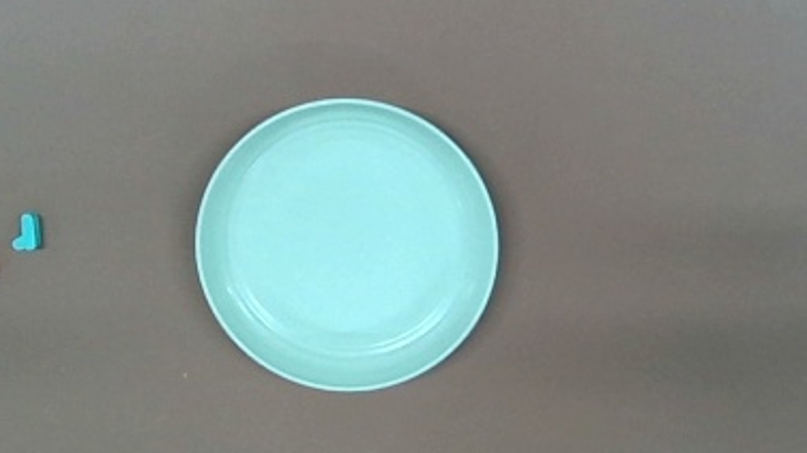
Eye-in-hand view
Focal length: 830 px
The green plate at [348, 241] is approximately 7.9 inches in width.
The depth at the green plate at [348, 241] is 22.4 inches.
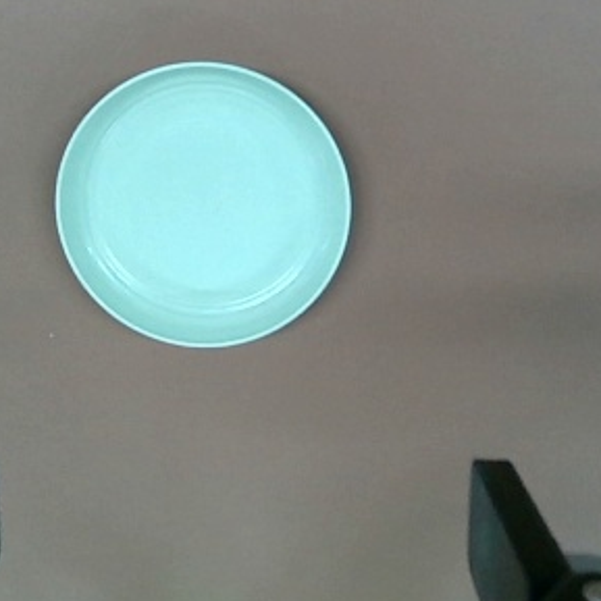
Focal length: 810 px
The depth at the green plate at [204, 204] is 22.2 inches.
